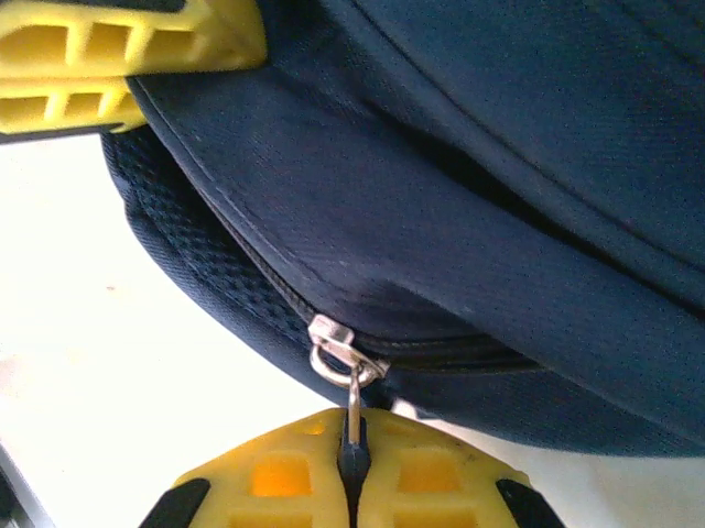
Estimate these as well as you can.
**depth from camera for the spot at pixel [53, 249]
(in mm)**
219 mm.

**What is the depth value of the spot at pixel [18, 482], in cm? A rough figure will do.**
20 cm.

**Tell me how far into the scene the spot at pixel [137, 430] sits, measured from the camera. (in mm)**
184 mm.

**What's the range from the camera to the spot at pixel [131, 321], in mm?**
195 mm.

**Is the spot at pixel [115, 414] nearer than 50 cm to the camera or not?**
Yep.

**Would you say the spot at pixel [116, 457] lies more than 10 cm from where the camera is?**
Yep.

